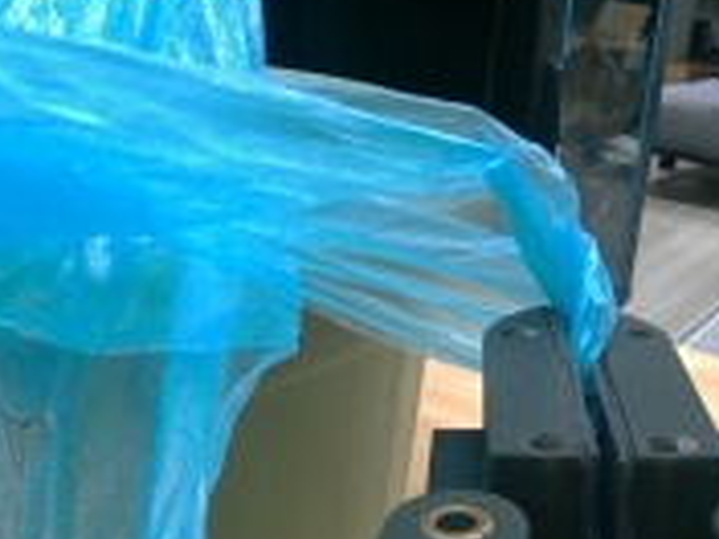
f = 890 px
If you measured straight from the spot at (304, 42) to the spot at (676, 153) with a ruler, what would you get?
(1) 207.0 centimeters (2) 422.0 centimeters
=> 1
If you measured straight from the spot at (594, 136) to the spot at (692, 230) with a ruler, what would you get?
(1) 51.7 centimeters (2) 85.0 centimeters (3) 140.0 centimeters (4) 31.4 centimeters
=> 3
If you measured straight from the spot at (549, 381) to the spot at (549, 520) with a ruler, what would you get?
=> 1.8 centimeters
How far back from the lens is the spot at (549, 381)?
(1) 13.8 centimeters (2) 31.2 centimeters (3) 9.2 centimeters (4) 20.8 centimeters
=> 3
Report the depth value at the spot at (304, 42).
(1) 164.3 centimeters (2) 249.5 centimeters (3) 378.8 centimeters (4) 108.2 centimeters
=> 1
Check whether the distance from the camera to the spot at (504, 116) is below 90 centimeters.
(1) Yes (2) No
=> 2
